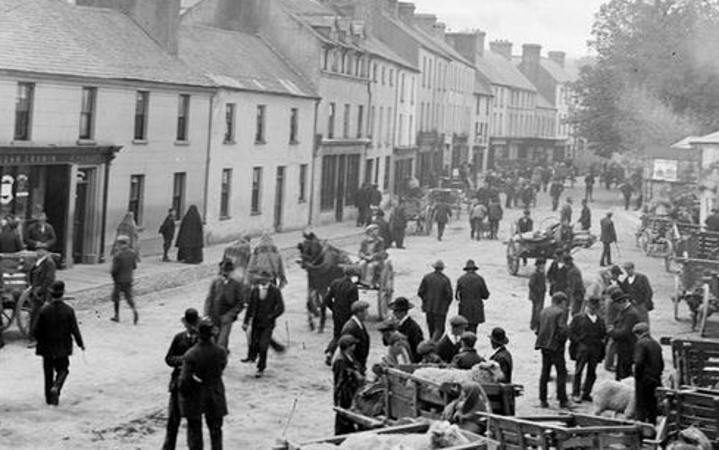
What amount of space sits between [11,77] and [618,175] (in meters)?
52.2

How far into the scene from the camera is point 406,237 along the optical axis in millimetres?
38094

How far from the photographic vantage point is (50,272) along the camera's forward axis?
17.4m

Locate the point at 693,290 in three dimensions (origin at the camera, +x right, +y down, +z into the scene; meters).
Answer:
(7.04, 1.38, 21.99)

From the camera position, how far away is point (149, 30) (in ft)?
104

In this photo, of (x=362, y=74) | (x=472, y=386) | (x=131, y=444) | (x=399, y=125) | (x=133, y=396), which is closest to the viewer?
(x=472, y=386)

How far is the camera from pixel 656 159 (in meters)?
48.5

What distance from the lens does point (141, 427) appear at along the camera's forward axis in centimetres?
1283

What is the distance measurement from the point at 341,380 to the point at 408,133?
47.1 metres

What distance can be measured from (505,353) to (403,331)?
1.77 meters

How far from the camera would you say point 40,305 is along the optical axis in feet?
56.7

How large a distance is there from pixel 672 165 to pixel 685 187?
1485 mm

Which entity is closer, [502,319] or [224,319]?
[224,319]

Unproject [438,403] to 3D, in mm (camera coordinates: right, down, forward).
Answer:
(796, 1789, 10542)

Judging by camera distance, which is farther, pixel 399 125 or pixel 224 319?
pixel 399 125

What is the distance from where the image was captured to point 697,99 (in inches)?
2241

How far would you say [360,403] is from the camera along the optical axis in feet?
37.6

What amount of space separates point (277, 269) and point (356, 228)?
22.4 metres

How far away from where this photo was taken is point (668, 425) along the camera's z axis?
11.0 m

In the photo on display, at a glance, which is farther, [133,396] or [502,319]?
[502,319]

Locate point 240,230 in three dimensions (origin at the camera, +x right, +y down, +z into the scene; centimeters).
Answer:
(-393, 17, 3493)

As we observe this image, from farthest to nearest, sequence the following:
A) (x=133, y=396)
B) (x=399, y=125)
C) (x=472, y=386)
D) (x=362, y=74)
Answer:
(x=399, y=125) > (x=362, y=74) > (x=133, y=396) > (x=472, y=386)

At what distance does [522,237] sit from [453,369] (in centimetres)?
1807
